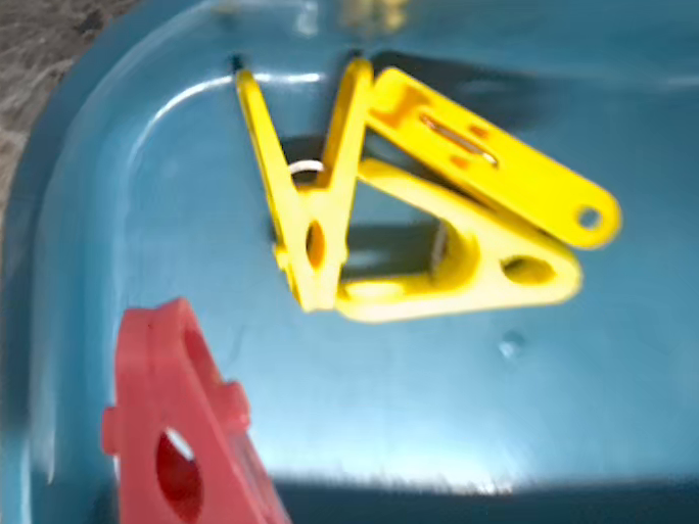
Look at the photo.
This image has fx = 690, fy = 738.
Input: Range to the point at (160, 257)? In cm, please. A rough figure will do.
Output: About 17 centimetres
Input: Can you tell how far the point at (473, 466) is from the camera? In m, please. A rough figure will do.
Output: About 0.21 metres
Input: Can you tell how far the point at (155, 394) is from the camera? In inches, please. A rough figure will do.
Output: About 3 inches
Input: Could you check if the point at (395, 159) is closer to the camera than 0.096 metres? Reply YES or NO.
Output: NO
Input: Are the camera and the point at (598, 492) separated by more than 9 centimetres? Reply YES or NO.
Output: YES
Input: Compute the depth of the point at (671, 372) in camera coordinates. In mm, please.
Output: About 219 millimetres
